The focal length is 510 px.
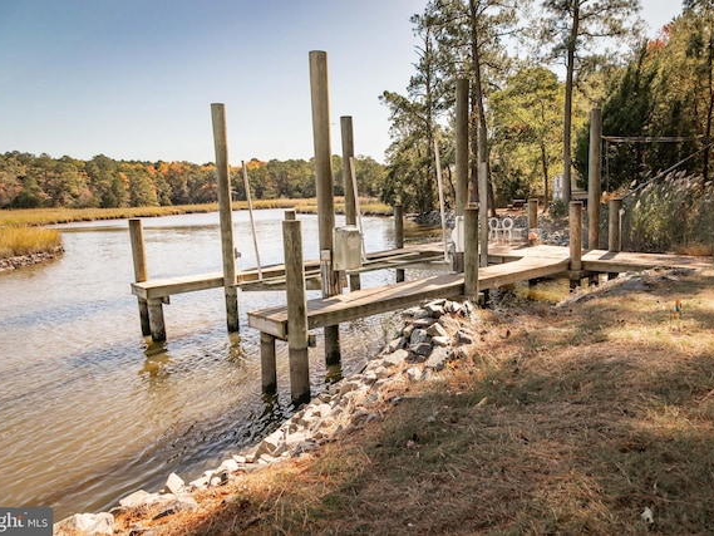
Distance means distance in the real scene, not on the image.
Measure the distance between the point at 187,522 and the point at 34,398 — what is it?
560cm

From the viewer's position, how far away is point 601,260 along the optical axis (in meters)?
9.95

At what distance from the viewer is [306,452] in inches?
154

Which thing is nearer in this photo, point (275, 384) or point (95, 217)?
point (275, 384)

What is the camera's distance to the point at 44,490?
16.2 ft

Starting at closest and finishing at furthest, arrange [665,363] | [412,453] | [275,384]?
[412,453] → [665,363] → [275,384]

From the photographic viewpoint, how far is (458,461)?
10.3 ft

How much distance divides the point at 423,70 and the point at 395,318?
2220cm

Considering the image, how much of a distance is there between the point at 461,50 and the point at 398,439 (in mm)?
23939

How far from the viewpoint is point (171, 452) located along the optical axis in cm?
550

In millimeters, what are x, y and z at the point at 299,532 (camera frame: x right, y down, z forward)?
(-300, 1383, 2654)

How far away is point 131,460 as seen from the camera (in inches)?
213

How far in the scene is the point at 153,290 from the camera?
9.12 meters

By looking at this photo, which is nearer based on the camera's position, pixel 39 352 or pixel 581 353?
pixel 581 353

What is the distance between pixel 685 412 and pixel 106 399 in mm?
6885

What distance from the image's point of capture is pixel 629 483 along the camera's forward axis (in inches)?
103

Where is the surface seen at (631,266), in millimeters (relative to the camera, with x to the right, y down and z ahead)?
(5179, -24, 9438)

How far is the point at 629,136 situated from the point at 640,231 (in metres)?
8.66

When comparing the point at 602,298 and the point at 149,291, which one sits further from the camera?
the point at 149,291

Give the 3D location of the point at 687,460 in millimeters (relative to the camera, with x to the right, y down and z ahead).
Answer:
(1818, 1057, 2753)

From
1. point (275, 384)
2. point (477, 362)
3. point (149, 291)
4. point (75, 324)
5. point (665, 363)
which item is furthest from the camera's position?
point (75, 324)

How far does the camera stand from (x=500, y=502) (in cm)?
265

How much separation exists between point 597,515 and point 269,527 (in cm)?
167
